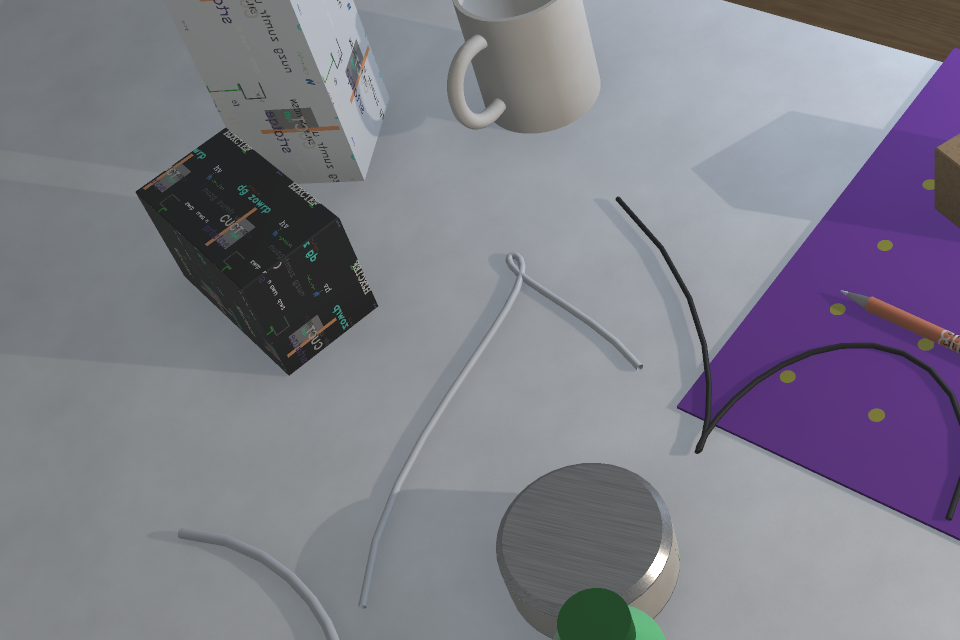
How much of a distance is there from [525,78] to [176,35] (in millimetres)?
326

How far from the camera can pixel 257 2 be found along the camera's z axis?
83.7 centimetres

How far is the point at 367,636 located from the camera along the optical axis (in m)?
0.728

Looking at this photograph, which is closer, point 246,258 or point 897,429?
point 897,429

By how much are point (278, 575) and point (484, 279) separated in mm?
215

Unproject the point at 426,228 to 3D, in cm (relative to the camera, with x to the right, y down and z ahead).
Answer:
(-3.3, -5.6, 90.1)

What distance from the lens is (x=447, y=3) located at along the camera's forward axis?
3.412ft

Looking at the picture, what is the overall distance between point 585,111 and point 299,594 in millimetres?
365

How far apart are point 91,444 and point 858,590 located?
17.25 inches

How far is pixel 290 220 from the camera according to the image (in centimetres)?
81.8

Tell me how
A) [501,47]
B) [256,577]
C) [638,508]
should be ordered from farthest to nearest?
[501,47] → [256,577] → [638,508]

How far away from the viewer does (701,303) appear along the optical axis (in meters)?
0.813

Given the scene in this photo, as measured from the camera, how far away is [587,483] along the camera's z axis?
713mm

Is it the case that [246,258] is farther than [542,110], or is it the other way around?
[542,110]

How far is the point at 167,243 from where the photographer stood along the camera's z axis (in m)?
0.893

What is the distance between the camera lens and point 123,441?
33.37 inches

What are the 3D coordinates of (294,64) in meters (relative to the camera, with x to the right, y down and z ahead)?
(-0.110, -0.151, 0.870)
